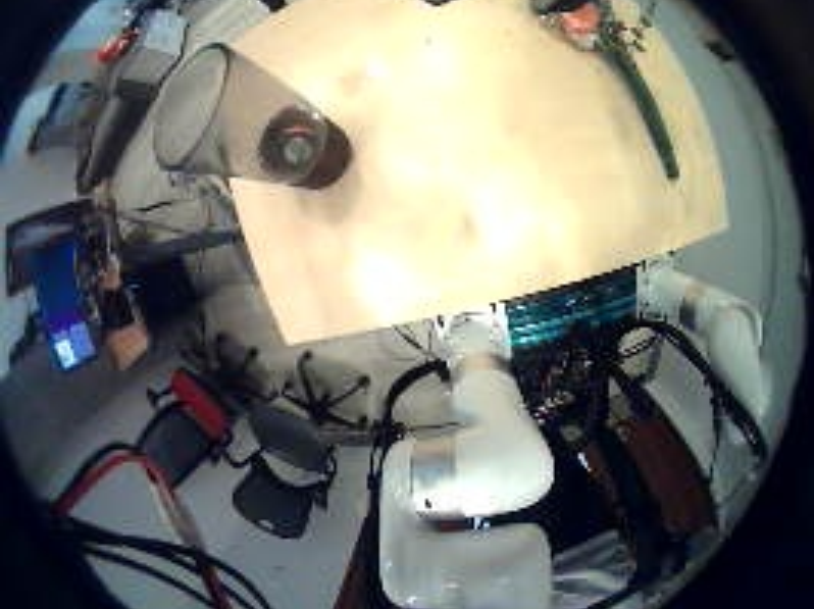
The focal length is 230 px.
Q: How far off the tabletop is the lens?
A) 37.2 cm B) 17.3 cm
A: A
